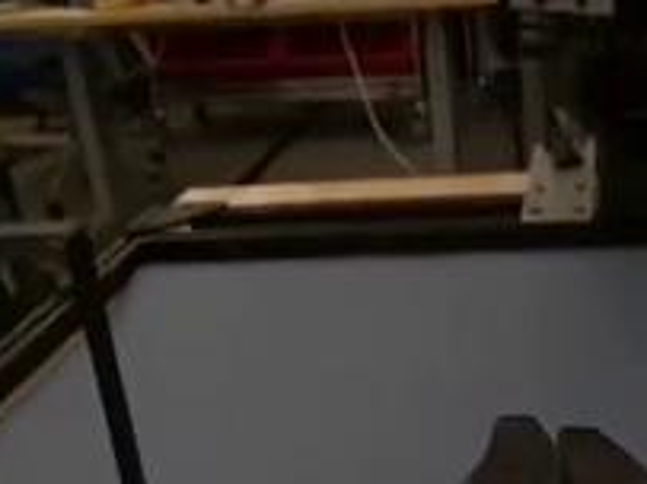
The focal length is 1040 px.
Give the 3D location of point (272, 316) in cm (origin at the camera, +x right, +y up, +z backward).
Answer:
(-3.0, -4.9, -67.4)

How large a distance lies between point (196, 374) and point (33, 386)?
0.096 metres

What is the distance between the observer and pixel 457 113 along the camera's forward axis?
3.296 meters

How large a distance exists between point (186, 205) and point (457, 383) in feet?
1.302

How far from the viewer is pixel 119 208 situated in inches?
144.25

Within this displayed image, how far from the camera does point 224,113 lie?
13.482ft

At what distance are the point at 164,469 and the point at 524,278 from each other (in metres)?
0.279

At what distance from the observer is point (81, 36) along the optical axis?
3187mm

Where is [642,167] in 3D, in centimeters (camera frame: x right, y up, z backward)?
(21.9, 5.2, -68.8)

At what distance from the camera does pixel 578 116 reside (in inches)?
27.44

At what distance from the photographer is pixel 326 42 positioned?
11.627ft

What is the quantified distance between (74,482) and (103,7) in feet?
9.344

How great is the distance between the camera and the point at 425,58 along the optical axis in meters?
3.134

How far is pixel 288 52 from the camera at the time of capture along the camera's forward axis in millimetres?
3611

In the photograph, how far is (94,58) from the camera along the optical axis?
3.616 metres

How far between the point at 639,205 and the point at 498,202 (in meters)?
0.122

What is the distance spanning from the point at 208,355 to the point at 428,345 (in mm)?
132

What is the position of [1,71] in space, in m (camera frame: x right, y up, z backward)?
(-1.108, 0.592, -3.869)
